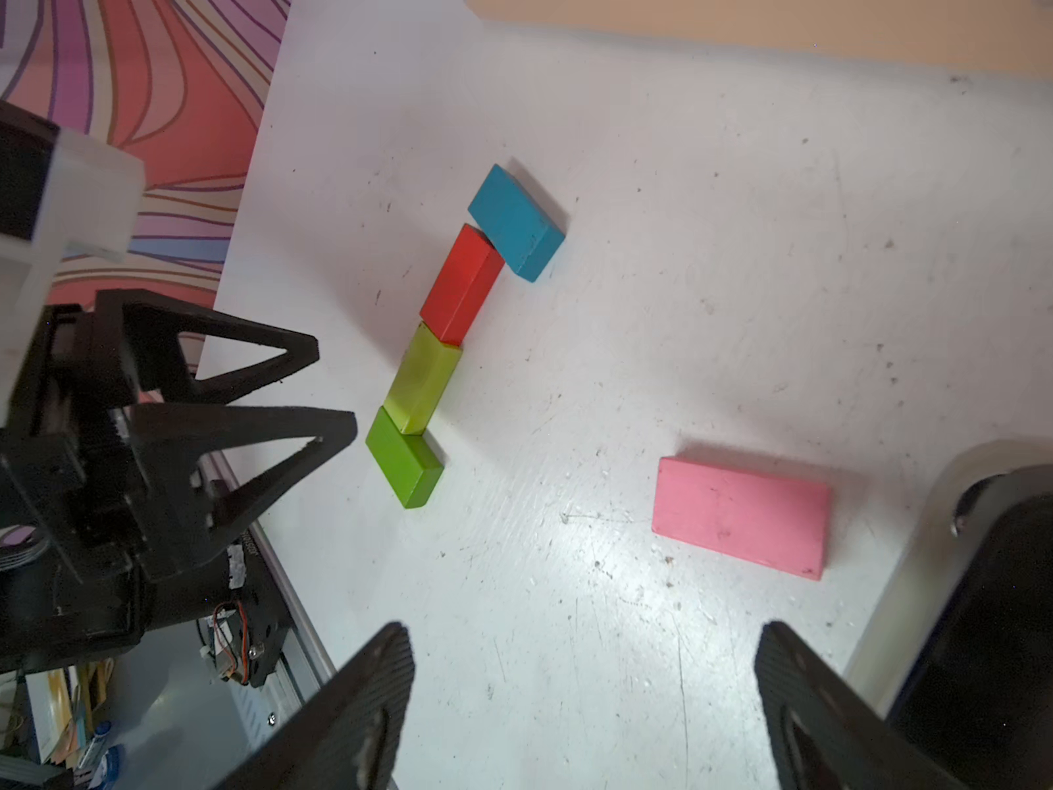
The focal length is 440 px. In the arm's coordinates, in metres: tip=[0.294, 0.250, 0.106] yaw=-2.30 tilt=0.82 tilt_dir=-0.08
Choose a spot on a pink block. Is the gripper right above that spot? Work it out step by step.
Pink block: at (752, 517)
Where the gripper would land: (725, 567)
Gap right in the image ~ 0.015 m
Gap up in the image ~ 0.020 m
Image right, in the arm's axes = (cos(yaw), sin(yaw)) = (cos(-2.30), sin(-2.30)) = (-0.666, -0.746)
Image up, in the arm's axes = (-sin(yaw), cos(yaw)) = (0.746, -0.666)
Move = gap right * image right + gap up * image up = 0.015 * (-0.666, -0.746) + 0.020 * (0.746, -0.666) = (0.005, -0.025) m
Goal = tip + move = (0.294, 0.250) + (0.005, -0.025) = (0.299, 0.225) m
Distance to move = sqrt(0.005**2 + (-0.025)**2) = 0.025 m
Lined up (within 0.02 m)? 0.025 >= 0.02, so no
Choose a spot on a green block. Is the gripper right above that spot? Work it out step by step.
Green block: at (410, 467)
Where the gripper would land: (725, 567)
Gap right in the image ~ -0.185 m
Gap up in the image ~ 0.034 m
Image right, in the arm's axes = (cos(yaw), sin(yaw)) = (cos(-2.30), sin(-2.30)) = (-0.666, -0.746)
Image up, in the arm's axes = (-sin(yaw), cos(yaw)) = (0.746, -0.666)
Move = gap right * image right + gap up * image up = -0.185 * (-0.666, -0.746) + 0.034 * (0.746, -0.666) = (0.149, 0.115) m
Goal = tip + move = (0.294, 0.250) + (0.149, 0.115) = (0.443, 0.365) m
Distance to move = sqrt(0.149**2 + 0.115**2) = 0.188 m
Lined up (within 0.02 m)? 0.188 >= 0.02, so no
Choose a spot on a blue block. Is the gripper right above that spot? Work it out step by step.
Blue block: at (524, 234)
Where the gripper would land: (725, 567)
Gap right in the image ~ -0.092 m
Gap up in the image ~ 0.147 m
Image right, in the arm's axes = (cos(yaw), sin(yaw)) = (cos(-2.30), sin(-2.30)) = (-0.666, -0.746)
Image up, in the arm's axes = (-sin(yaw), cos(yaw)) = (0.746, -0.666)
Move = gap right * image right + gap up * image up = -0.092 * (-0.666, -0.746) + 0.147 * (0.746, -0.666) = (0.171, -0.029) m
Goal = tip + move = (0.294, 0.250) + (0.171, -0.029) = (0.465, 0.221) m
Distance to move = sqrt(0.171**2 + (-0.029)**2) = 0.173 m
Lined up (within 0.02 m)? 0.173 >= 0.02, so no
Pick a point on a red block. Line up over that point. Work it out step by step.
Red block: at (472, 267)
Where the gripper would land: (725, 567)
Gap right in the image ~ -0.133 m
Gap up in the image ~ 0.140 m
Image right, in the arm's axes = (cos(yaw), sin(yaw)) = (cos(-2.30), sin(-2.30)) = (-0.666, -0.746)
Image up, in the arm's axes = (-sin(yaw), cos(yaw)) = (0.746, -0.666)
Move = gap right * image right + gap up * image up = -0.133 * (-0.666, -0.746) + 0.140 * (0.746, -0.666) = (0.193, 0.006) m
Goal = tip + move = (0.294, 0.250) + (0.193, 0.006) = (0.487, 0.256) m
Distance to move = sqrt(0.193**2 + 0.006**2) = 0.193 m
Lined up to begin with (within 0.02 m)? 0.193 >= 0.02, so no
